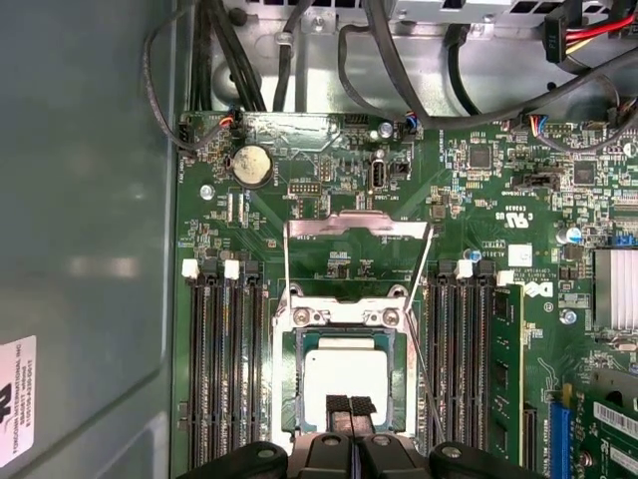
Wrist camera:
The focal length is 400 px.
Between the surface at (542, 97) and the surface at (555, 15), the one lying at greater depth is the surface at (542, 97).
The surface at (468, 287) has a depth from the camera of two hundred five millimetres.
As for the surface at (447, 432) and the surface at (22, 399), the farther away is the surface at (447, 432).
